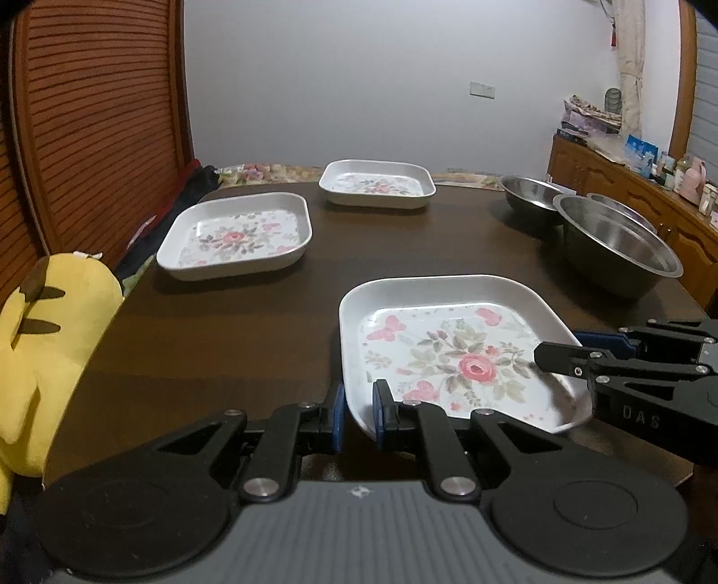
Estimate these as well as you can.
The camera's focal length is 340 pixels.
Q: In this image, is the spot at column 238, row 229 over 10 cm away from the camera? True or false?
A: true
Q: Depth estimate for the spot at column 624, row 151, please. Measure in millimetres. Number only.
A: 1300
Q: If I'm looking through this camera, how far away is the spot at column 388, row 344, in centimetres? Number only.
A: 20.2
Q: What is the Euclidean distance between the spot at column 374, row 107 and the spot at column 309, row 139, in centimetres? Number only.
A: 44.2
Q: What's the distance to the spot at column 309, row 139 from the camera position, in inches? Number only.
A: 72.4
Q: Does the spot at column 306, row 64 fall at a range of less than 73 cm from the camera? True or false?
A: false
